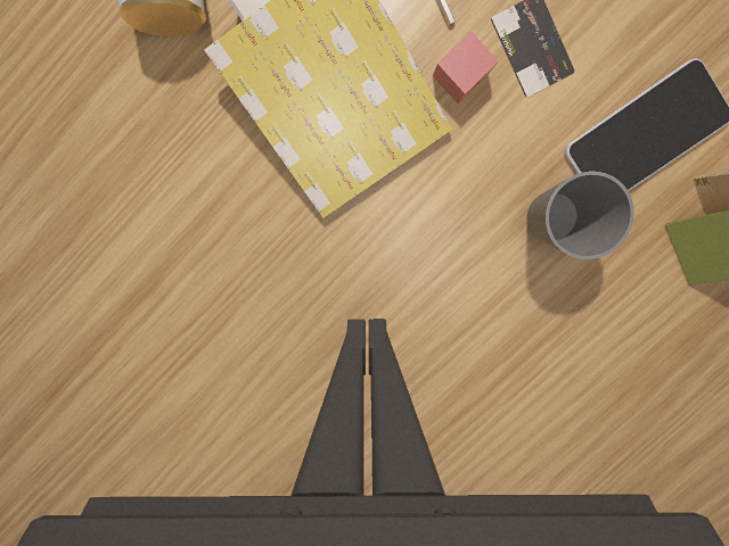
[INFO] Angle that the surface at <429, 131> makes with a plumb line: 78 degrees
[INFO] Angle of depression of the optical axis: 83 degrees
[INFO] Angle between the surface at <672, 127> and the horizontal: 0 degrees
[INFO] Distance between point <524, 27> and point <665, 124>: 7 inches
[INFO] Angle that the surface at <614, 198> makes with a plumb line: 9 degrees
